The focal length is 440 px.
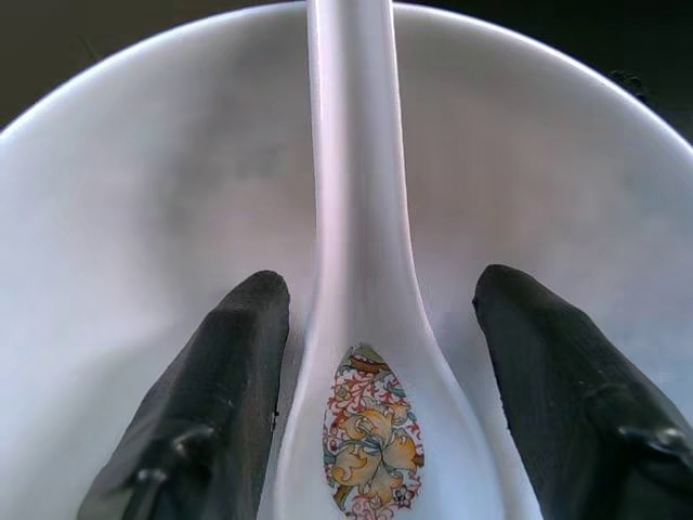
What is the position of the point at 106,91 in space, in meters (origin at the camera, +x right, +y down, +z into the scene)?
(-0.046, -0.032, 0.084)

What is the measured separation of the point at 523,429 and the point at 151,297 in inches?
3.36

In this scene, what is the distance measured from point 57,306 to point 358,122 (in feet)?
0.242

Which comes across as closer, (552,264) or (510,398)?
(510,398)

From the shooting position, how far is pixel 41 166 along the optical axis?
86mm

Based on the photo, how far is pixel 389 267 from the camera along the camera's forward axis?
92 millimetres

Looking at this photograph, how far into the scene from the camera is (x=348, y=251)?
9.2cm

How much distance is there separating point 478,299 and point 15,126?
97 millimetres

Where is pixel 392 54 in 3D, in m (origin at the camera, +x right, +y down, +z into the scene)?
(0.009, -0.038, 0.082)

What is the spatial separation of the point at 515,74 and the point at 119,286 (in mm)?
99

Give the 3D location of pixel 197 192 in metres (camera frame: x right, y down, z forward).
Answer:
(-0.036, -0.015, 0.104)

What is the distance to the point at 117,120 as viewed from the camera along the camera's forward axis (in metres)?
0.089

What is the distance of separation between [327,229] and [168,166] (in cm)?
4.1

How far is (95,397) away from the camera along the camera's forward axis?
0.095 m

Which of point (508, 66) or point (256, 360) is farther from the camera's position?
point (508, 66)

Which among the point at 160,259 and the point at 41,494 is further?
the point at 160,259

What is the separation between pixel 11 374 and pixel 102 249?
30 millimetres

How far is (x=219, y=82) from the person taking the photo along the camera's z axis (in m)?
0.091

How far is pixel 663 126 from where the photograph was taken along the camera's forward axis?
0.283 ft

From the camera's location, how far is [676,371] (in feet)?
0.303

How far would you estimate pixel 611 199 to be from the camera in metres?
0.098
